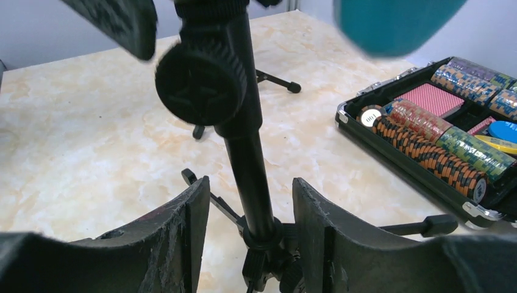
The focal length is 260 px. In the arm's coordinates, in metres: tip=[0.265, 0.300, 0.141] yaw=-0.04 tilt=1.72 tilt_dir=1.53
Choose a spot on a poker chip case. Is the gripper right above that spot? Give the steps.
Poker chip case: pixel (478, 213)
Where the gripper would land: (250, 279)
Gap right in the image ≈ 0.214 m
Gap up in the image ≈ 0.046 m
Image right, in the arm's axes = (cos(yaw), sin(yaw)) = (cos(-0.04), sin(-0.04)) = (0.999, -0.040)
Image up, in the arm's axes = (-sin(yaw), cos(yaw)) = (0.040, 0.999)
Move = gap right * image right + gap up * image up = 0.214 * (0.999, -0.040) + 0.046 * (0.040, 0.999) = (0.216, 0.037) m
Target = tip + move = (0.265, 0.300) + (0.216, 0.037) = (0.481, 0.337) m
Distance to move = sqrt(0.216^2 + 0.037^2) = 0.219 m
Lined up (within 0.02 m)? 0.219 >= 0.02, so no
